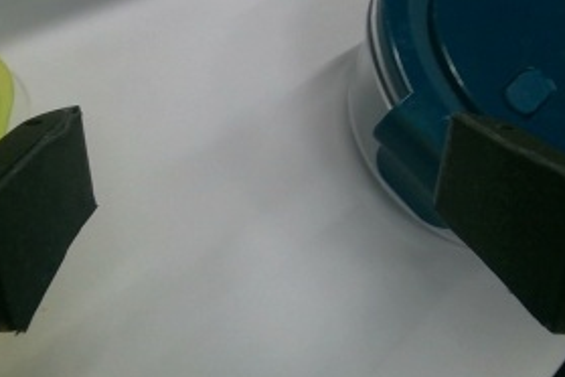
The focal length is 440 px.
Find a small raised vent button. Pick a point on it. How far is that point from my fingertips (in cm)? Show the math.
Where the fingertips would meet: at (254, 125), depth ≈ 10.8 cm
Small raised vent button: at (531, 88), depth ≈ 15.3 cm
Forward = object depth − fingertip depth = 15.3 − 10.8 = 4.5 cm
Right of the fingertips ≈ 9.9 cm
Down from the fingertips ≈ -1.5 cm
Straight-line distance = √(forward² + right² + down²) = √(4.5² + 9.9² + (-1.5)²) = 11.0 cm
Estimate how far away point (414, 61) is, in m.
0.150
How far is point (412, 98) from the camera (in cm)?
14.4
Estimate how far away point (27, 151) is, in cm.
8.1
